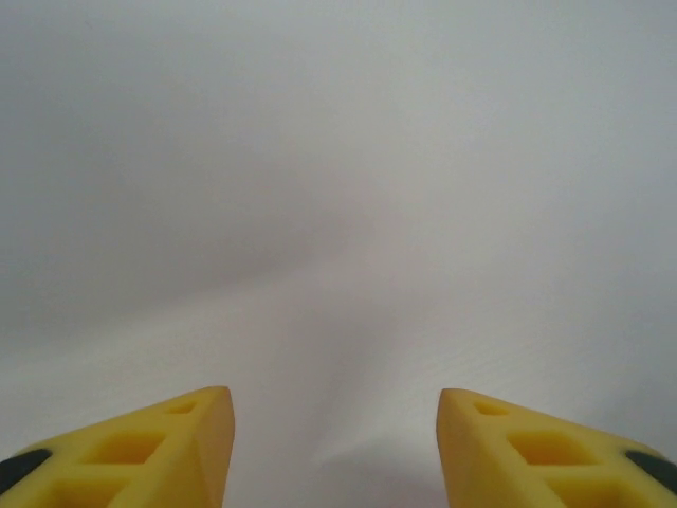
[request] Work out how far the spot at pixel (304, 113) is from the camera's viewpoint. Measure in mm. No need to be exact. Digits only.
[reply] 173
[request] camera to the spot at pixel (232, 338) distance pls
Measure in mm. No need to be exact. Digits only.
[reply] 153
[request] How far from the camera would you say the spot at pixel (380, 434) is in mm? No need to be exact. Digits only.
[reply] 179
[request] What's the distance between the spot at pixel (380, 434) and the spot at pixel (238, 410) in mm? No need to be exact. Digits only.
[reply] 65
